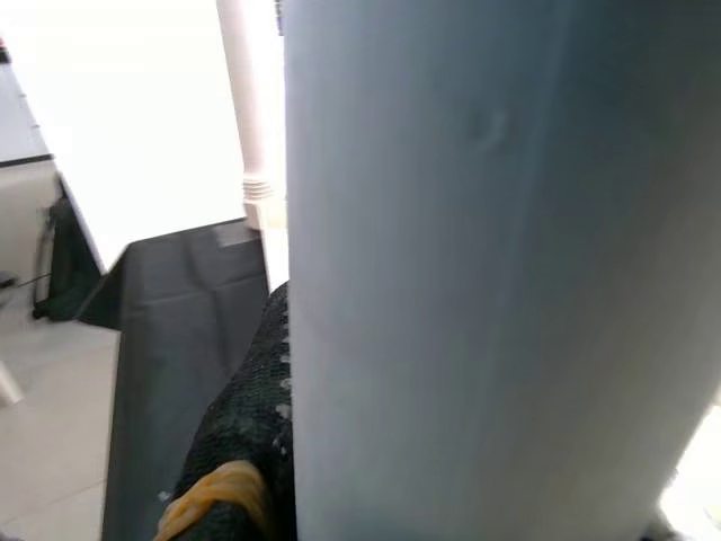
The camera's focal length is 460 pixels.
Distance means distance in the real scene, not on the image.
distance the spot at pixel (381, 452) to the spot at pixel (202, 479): 26 millimeters
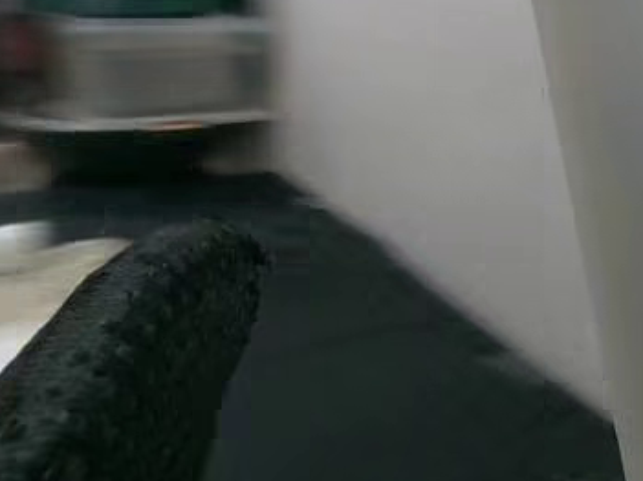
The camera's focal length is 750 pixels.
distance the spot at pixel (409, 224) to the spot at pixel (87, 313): 834 millimeters
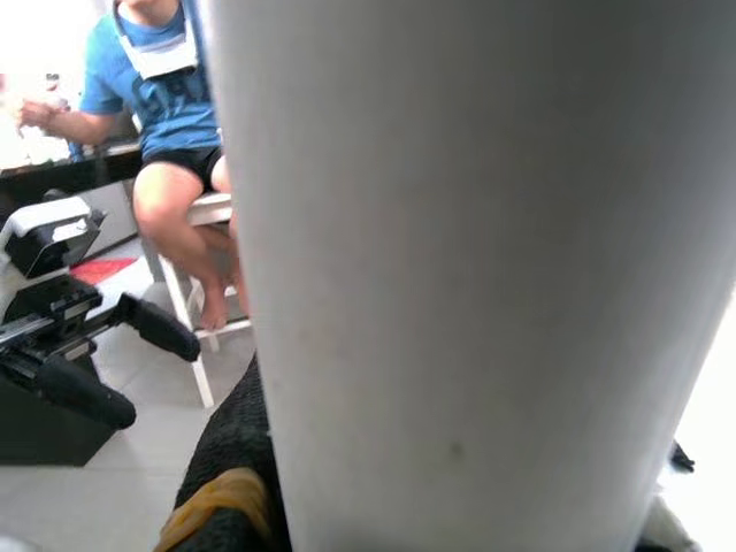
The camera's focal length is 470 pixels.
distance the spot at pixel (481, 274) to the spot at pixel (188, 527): 50 millimeters
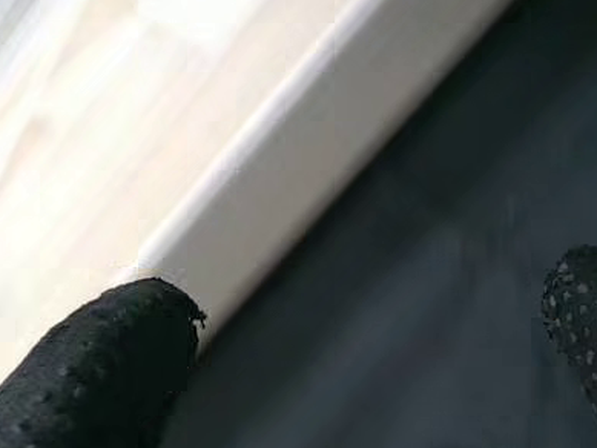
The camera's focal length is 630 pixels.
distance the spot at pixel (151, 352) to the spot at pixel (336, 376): 96 millimeters
